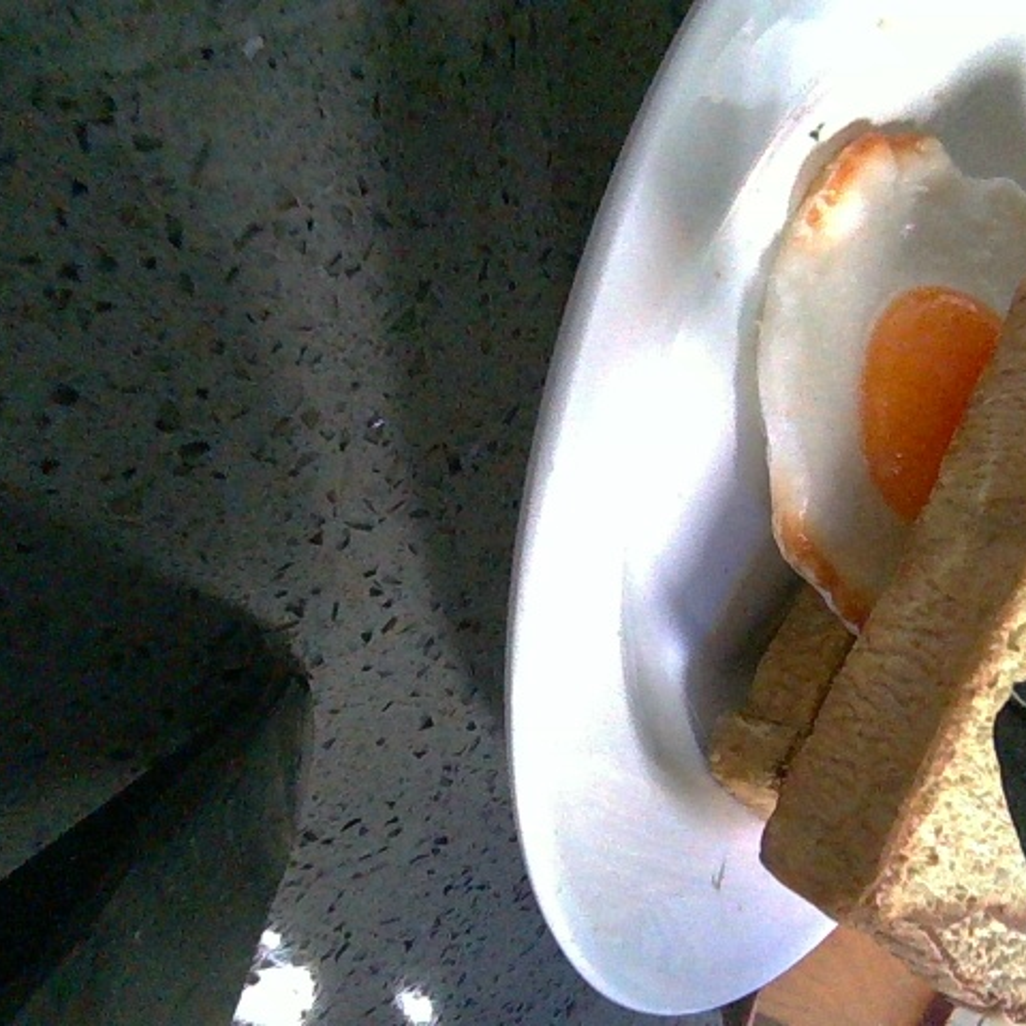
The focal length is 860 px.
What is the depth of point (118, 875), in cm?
6.7
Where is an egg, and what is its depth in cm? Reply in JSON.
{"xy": [905, 255], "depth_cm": 14.3}
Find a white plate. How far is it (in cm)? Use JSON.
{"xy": [648, 571], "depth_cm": 13.7}
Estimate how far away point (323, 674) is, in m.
0.104
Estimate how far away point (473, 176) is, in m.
0.095
